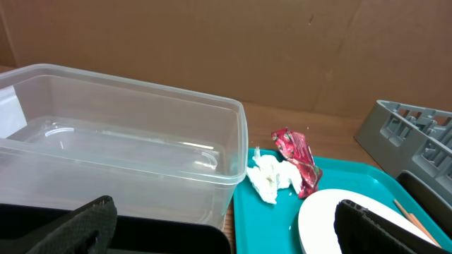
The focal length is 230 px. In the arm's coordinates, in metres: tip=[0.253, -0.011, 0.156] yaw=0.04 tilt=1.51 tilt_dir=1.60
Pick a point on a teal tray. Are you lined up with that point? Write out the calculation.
Teal tray: at (264, 219)
Where the gripper would land, going straight down: below the picture
Error right in the picture ≈ 0.084 m
Error up in the picture ≈ 0.134 m
Picture right, in the arm's axes = (cos(yaw), sin(yaw)) = (cos(0.04), sin(0.04)) = (0.999, 0.040)
Picture up, in the arm's axes = (-sin(yaw), cos(yaw)) = (-0.040, 0.999)
Move = error right · picture right + error up · picture up = 0.084 · (0.999, 0.040) + 0.134 · (-0.040, 0.999) = (0.079, 0.137) m
Target = tip + move = (0.253, -0.011) + (0.079, 0.137) = (0.332, 0.126) m
Distance to move = √(0.079² + 0.137²) = 0.158 m
Lined up (within 0.02 m)? 0.158 ≥ 0.02, so no
